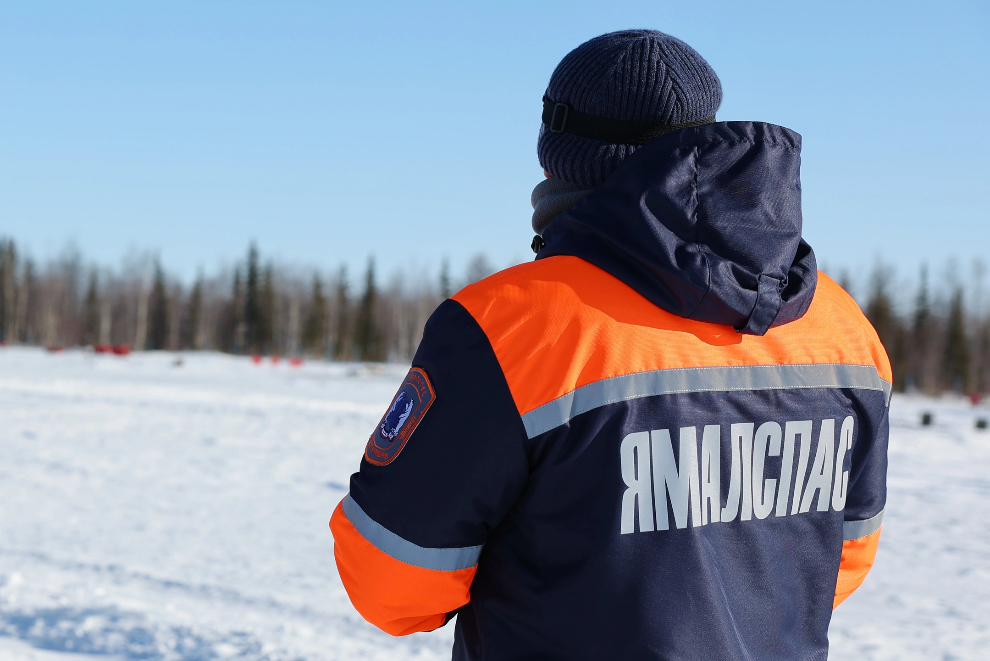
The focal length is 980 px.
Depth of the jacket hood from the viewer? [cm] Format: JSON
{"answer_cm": 110.7}
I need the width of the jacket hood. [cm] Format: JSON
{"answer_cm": 28.0}
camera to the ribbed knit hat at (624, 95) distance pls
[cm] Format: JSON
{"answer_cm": 118.7}
